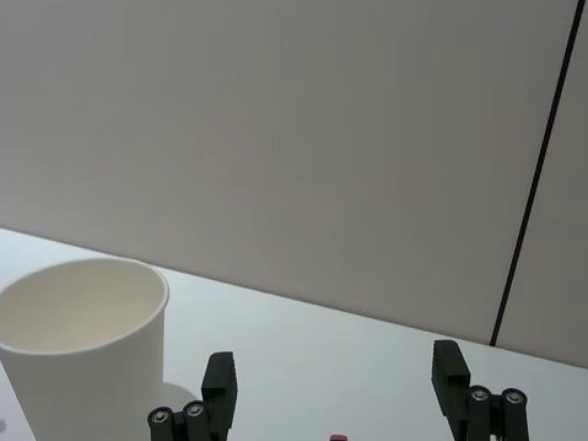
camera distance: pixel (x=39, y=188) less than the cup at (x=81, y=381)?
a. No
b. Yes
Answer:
a. No
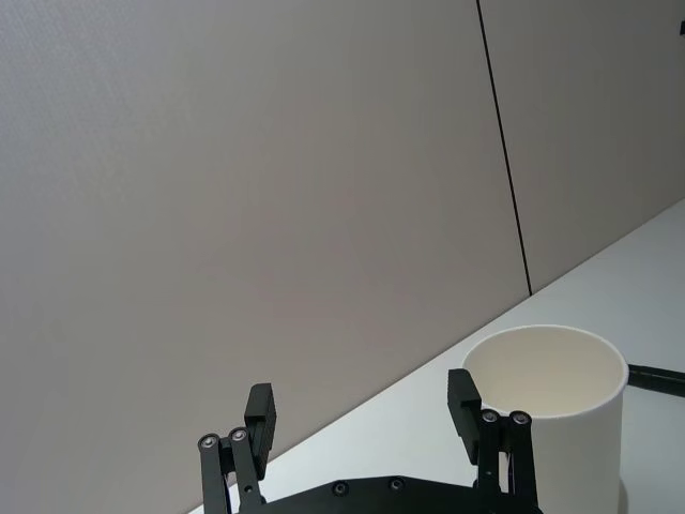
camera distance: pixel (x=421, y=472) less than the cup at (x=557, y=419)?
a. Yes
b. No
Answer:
b. No
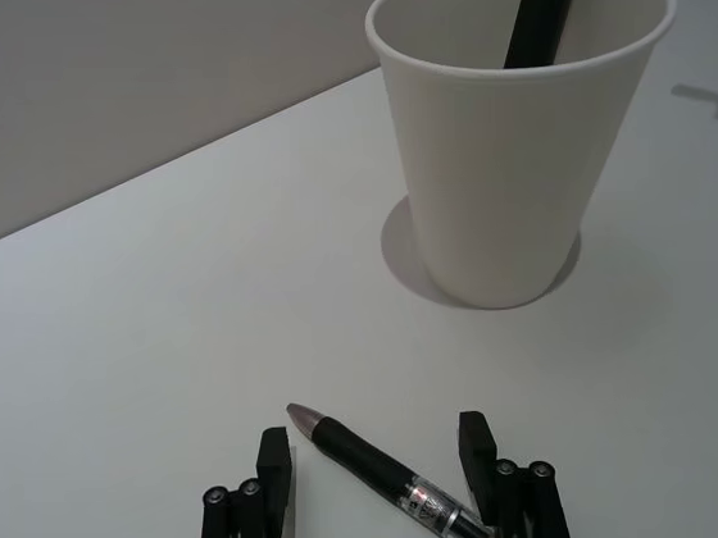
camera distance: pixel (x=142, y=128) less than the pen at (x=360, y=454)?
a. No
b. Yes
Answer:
a. No
